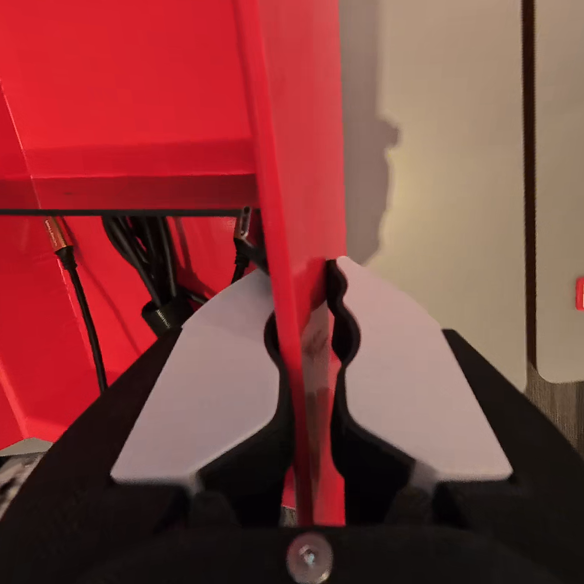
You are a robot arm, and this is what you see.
Query: Let me know the depth of point x=456, y=335. Answer in a sentence.
Result: The depth is 9.2 centimeters.
Query: Let me know the depth of point x=68, y=269. Answer in a sentence.
Result: The depth is 22.6 centimeters.
Query: Let me know the depth of point x=3, y=118. Answer in a sentence.
Result: The depth is 20.9 centimeters.
Query: Let me know the depth of point x=179, y=36. Answer in a sentence.
Result: The depth is 16.2 centimeters.
Query: Let me know the depth of point x=213, y=464. Answer in a sentence.
Result: The depth is 6.7 centimeters.
